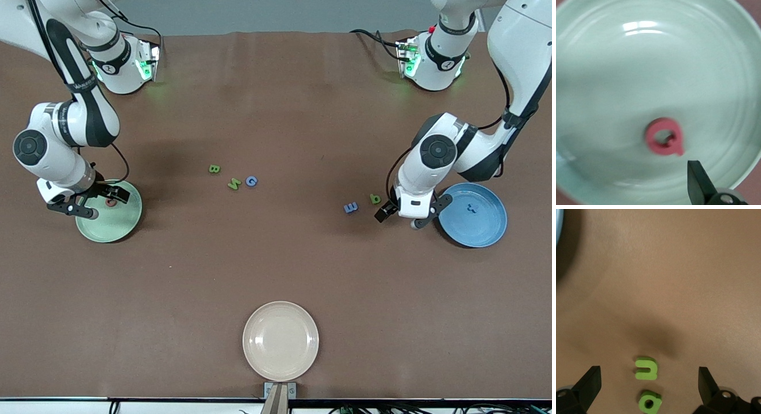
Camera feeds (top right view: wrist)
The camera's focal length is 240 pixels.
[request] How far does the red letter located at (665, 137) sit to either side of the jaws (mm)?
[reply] 39 mm to the right
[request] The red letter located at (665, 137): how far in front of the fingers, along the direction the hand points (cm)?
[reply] 4.1 cm
